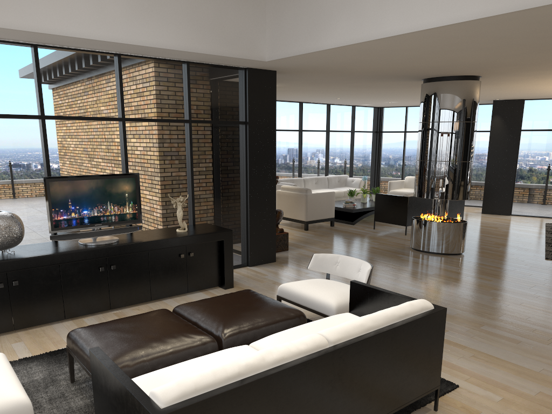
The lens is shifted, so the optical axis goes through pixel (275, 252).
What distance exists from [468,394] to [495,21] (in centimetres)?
293

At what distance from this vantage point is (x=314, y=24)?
509 centimetres

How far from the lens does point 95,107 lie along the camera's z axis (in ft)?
17.4

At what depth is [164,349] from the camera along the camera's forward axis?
10.4ft

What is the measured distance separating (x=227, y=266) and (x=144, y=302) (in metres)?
1.07

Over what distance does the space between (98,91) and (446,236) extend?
17.9 ft

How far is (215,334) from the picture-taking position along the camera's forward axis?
350 cm

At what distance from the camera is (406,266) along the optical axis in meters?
7.02

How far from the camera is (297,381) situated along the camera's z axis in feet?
7.67

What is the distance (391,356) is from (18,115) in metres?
4.32

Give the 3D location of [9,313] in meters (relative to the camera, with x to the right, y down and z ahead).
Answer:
(-2.51, 0.57, 4.49)

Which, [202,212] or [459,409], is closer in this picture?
[459,409]

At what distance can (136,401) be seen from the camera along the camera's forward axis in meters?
2.01

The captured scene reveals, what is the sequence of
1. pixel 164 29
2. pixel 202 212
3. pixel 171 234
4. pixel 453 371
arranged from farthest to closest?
pixel 202 212
pixel 171 234
pixel 164 29
pixel 453 371

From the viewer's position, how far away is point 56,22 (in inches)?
171

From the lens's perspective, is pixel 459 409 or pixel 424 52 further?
pixel 424 52

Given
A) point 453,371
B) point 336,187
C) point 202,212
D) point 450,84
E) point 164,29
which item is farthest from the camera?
point 336,187

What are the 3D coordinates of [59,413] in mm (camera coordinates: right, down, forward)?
(-1462, 1082, 3206)

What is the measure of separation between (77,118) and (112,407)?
384 centimetres

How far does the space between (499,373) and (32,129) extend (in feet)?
16.4

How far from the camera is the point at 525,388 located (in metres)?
3.56

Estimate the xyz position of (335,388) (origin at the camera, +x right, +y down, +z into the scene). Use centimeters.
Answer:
(31, 72, 253)

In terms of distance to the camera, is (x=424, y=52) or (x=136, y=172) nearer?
(x=424, y=52)
